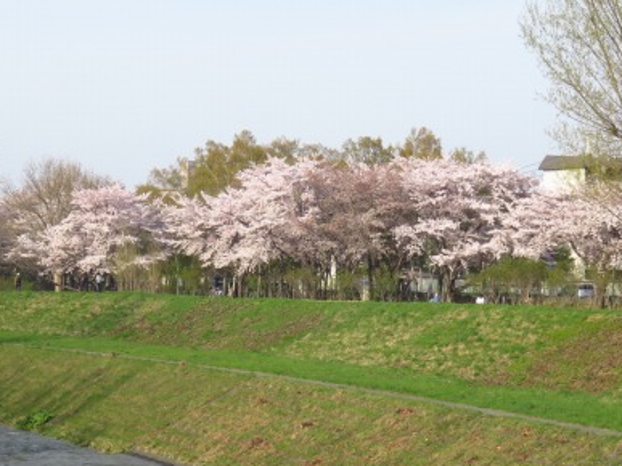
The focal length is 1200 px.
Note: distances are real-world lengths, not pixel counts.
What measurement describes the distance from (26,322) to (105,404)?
32.6m

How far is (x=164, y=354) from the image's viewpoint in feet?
169

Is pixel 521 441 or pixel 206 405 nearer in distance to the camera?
pixel 521 441

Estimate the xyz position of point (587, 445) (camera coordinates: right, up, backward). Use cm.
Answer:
(586, -452, -2533)

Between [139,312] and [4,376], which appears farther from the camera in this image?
[139,312]

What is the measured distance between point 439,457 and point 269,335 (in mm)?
29708

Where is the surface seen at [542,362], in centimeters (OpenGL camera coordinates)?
(800, -448, -4136)

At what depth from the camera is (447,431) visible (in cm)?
2957

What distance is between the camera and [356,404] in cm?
3433

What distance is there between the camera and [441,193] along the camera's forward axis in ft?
256

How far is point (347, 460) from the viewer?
30.7m

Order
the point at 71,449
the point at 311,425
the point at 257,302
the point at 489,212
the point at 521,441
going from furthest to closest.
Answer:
1. the point at 489,212
2. the point at 257,302
3. the point at 71,449
4. the point at 311,425
5. the point at 521,441

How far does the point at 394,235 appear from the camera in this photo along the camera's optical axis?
78843mm

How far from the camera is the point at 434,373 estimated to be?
4420 centimetres

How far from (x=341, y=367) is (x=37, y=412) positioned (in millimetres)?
11931

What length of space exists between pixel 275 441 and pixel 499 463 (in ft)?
31.7

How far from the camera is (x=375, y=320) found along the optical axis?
176 ft

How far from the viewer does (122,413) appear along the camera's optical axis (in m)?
43.1

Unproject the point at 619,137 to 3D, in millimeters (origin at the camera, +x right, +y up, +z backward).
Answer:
(11619, 3601, -44867)

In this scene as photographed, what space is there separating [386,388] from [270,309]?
25.6 m

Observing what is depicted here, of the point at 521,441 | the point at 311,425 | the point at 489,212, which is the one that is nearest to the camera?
the point at 521,441

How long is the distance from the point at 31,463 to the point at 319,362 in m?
13.9
